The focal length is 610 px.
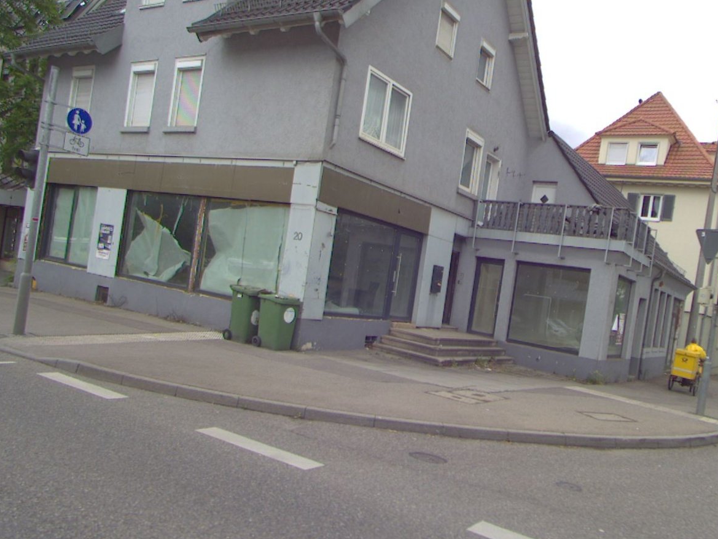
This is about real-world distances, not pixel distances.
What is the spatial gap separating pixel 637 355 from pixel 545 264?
5113 millimetres

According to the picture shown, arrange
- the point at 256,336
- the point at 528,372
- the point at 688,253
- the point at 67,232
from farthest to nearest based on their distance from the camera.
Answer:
the point at 688,253
the point at 67,232
the point at 528,372
the point at 256,336

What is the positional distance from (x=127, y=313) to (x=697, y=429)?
1231 cm

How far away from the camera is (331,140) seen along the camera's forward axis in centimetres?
1226

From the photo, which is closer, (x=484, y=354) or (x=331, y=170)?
(x=331, y=170)

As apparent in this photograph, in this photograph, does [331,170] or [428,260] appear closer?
[331,170]

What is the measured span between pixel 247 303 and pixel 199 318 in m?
2.40

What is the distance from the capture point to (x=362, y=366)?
35.2 ft

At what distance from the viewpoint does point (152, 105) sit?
1581 cm

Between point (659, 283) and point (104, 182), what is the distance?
16705 mm

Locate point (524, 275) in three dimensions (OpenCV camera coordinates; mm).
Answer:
(5384, 181, 19162)

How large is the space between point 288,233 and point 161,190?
440cm

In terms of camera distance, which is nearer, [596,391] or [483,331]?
[596,391]

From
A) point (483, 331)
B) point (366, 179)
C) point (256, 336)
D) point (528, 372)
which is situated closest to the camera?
point (256, 336)

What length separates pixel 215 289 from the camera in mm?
13931

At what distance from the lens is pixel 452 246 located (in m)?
16.4

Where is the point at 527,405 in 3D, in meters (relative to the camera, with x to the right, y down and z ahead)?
(2.52, 1.94, 8.72)

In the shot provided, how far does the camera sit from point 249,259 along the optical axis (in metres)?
13.5

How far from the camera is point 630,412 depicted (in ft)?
30.6

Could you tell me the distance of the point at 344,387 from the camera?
823cm

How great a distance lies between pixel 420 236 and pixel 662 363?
1177cm

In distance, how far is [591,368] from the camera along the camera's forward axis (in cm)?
1455

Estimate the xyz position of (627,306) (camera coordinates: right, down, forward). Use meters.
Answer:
(7.77, 1.01, 16.68)
